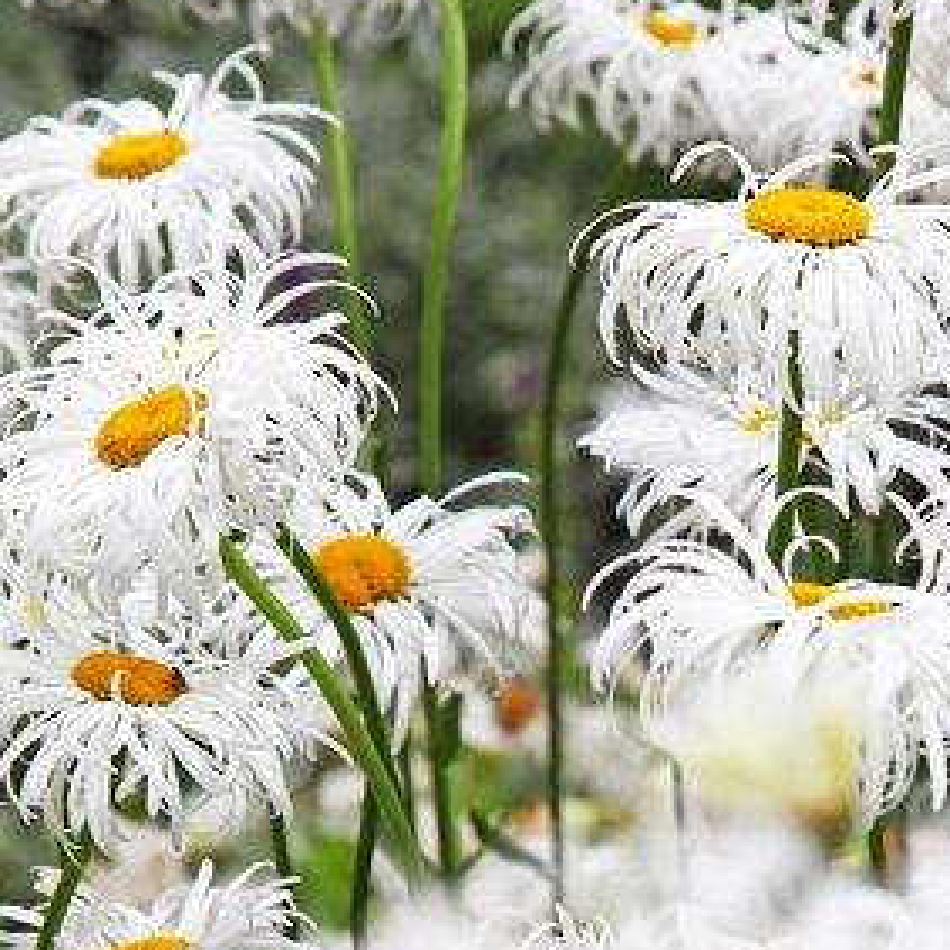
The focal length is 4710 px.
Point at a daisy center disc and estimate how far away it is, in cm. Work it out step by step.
Location: (810, 217)
Endpoints: (742, 213), (870, 220)
Apparent span = sqrt((870 - 742)^2 + (220 - 213)^2) = 128 px
Physical span ≈ 2.8 cm
Distance from the camera = focal length * physical span / apparent span = 4710 * 2.8 / 128 = 103.0 cm
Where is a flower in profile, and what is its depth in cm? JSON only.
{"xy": [810, 281], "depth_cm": 102.7}
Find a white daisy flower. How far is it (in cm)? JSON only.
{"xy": [833, 638], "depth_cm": 94.4}
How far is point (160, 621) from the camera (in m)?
1.037
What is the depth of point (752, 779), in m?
0.699
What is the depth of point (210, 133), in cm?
123.4
